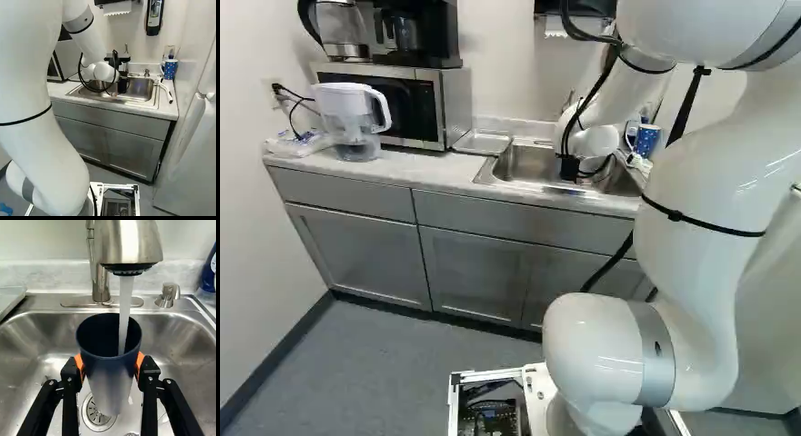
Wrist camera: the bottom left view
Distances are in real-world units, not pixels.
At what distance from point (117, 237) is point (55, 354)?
0.435m

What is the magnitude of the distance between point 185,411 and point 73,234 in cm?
44.0

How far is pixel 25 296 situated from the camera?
0.374 meters

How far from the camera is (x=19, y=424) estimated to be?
0.943 feet

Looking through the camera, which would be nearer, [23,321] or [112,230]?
[112,230]

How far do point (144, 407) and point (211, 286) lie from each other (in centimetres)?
41.0

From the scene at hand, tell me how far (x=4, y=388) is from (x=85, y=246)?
0.472m

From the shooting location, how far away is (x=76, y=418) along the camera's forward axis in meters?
0.084

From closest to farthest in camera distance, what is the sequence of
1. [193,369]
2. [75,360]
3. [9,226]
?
[75,360], [193,369], [9,226]

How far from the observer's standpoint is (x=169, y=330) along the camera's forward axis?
0.323m

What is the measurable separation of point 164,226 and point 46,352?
1.797 feet

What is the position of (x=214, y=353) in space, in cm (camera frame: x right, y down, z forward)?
(23.5, 5.6, 22.9)

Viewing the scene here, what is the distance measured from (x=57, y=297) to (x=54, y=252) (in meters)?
0.138

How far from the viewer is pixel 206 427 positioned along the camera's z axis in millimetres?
222

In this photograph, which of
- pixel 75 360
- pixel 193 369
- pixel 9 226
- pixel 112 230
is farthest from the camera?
pixel 9 226

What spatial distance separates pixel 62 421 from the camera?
82mm

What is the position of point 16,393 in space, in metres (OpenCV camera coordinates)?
(-0.279, 0.198, 0.314)

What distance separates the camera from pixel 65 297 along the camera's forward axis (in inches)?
14.33

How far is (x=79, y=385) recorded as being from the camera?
0.134 m

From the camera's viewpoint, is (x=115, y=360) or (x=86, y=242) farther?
(x=86, y=242)

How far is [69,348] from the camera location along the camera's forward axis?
40.9 centimetres

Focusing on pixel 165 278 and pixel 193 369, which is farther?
pixel 165 278

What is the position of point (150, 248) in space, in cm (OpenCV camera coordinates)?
(2.8, -5.3, 7.3)
